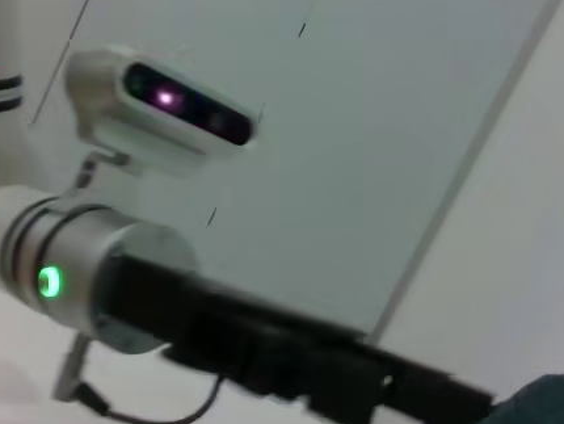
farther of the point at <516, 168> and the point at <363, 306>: the point at <363, 306>
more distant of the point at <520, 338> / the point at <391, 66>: the point at <391, 66>
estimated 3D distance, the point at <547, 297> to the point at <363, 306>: 0.456m
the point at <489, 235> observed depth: 1.077m
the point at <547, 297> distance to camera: 0.885m
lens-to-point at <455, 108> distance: 1.236m
